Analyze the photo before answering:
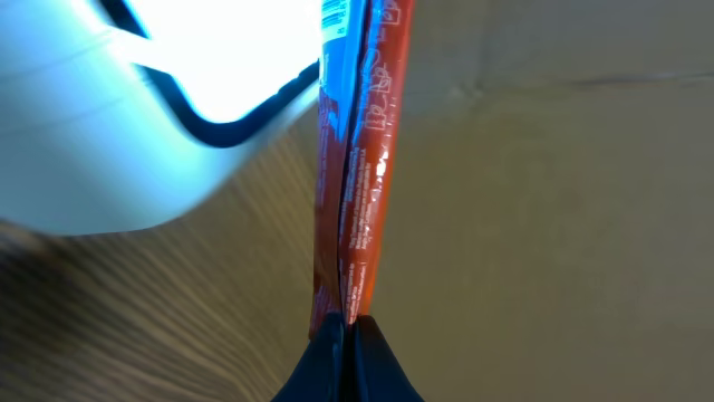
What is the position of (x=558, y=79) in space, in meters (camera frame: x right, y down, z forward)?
(0.109, -0.063, 0.191)

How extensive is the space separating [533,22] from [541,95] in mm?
40

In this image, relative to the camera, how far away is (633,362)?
1.145ft

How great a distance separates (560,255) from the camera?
0.915 ft

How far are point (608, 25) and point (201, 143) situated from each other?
188 mm

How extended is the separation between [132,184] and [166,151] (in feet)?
0.037

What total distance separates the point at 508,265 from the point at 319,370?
0.277 m

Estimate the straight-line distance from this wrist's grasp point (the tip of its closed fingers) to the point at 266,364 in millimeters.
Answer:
156

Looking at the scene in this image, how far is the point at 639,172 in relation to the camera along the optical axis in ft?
0.698

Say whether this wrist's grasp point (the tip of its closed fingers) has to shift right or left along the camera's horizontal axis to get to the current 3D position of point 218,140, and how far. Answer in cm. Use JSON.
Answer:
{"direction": "left", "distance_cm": 3.5}

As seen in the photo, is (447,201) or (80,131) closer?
(80,131)

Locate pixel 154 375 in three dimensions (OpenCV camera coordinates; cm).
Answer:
(-8.4, 7.4, 15.1)

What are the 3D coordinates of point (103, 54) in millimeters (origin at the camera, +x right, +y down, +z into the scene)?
(-48, -28, 69)

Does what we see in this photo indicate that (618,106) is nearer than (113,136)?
No

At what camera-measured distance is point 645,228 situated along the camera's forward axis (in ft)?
0.784

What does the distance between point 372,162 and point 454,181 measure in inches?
7.46

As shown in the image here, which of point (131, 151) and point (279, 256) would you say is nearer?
point (131, 151)

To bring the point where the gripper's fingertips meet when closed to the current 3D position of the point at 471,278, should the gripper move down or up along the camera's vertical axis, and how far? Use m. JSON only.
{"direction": "down", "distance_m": 0.038}

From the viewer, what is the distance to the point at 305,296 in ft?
0.877

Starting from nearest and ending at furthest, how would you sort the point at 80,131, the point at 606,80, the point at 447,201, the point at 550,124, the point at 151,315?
the point at 80,131, the point at 151,315, the point at 606,80, the point at 550,124, the point at 447,201

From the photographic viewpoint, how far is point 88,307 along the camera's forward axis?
0.413 ft

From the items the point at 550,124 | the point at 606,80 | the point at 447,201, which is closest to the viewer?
the point at 606,80

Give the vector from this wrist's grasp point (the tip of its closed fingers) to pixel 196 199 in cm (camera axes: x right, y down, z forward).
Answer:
(-4.1, -3.5, 0.1)

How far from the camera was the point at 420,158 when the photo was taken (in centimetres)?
25.4

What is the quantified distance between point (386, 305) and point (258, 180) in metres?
0.253

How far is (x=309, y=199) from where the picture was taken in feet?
0.874

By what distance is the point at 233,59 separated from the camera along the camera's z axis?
3.58 inches
